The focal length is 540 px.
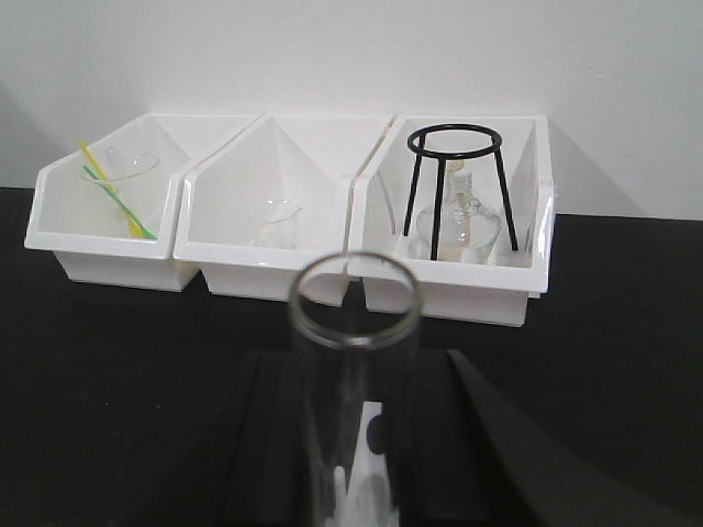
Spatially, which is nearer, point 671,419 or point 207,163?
point 671,419

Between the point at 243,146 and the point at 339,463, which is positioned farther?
the point at 243,146

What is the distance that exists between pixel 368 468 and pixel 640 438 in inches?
12.90

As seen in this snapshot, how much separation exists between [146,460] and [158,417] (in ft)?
0.12

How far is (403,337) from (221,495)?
0.04m

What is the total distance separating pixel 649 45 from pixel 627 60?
0.84 inches

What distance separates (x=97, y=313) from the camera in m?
0.51

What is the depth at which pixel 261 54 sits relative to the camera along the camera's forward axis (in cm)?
60.9

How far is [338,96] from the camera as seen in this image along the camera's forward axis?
0.61m

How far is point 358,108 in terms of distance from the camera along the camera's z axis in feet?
2.01

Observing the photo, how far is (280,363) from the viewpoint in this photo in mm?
104

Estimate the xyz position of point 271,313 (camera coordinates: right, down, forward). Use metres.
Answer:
(-0.072, 0.061, 0.489)

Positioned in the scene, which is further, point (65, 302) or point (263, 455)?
point (65, 302)

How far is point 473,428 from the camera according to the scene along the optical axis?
0.09 meters

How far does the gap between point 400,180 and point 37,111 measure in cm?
50.7

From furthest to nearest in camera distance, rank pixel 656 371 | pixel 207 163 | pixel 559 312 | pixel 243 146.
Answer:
pixel 243 146 → pixel 207 163 → pixel 559 312 → pixel 656 371

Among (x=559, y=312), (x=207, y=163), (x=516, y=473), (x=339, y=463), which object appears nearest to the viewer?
(x=516, y=473)

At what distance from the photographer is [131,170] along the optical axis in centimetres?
58.5

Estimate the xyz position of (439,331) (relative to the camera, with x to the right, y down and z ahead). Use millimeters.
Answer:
(73, 71, 452)

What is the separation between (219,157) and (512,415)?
482mm

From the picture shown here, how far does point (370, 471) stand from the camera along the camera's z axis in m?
0.09

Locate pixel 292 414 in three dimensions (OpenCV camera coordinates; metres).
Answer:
(-0.010, 0.028, 0.091)

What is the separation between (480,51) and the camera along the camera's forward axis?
0.55 meters
